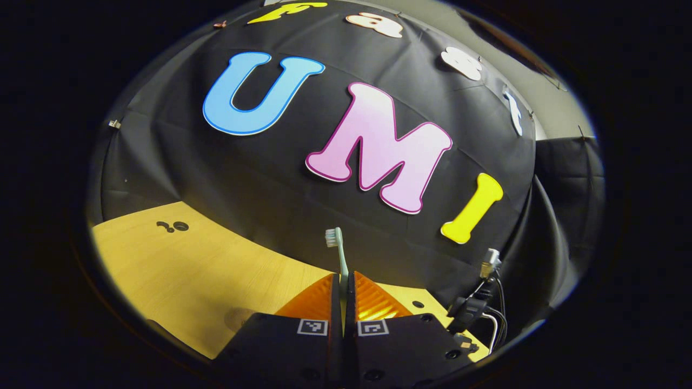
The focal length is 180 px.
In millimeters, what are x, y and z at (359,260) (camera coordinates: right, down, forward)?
(43, 231, 528)

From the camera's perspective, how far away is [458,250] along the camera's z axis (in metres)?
0.547

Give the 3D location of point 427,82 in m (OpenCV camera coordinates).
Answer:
(0.265, -0.426, 0.392)

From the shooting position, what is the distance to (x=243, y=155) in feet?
1.270

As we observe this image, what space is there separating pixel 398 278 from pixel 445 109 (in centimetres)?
69.1

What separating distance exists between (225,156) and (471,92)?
0.858 meters

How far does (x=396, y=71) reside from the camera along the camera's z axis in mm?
375

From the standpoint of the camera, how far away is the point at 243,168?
403 millimetres

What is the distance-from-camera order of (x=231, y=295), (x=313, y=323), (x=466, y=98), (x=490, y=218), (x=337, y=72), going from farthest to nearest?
(x=490, y=218) → (x=466, y=98) → (x=337, y=72) → (x=231, y=295) → (x=313, y=323)

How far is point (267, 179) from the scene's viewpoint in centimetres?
42.0

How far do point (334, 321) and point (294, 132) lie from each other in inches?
16.71

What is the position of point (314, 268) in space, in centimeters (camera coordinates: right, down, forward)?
(-10.6, 27.0, 53.8)

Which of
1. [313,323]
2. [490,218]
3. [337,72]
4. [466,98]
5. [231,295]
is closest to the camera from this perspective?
[313,323]

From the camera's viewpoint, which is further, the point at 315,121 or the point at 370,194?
the point at 370,194

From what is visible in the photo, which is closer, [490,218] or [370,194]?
[370,194]

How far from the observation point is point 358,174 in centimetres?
43.4

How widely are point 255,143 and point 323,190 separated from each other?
9.02 inches

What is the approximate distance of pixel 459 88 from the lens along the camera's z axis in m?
0.399

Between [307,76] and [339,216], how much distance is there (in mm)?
450

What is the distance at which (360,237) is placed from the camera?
49.6 cm

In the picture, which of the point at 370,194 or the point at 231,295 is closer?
the point at 231,295

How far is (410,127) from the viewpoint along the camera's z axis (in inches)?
16.37

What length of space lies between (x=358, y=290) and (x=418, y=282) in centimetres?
64.7
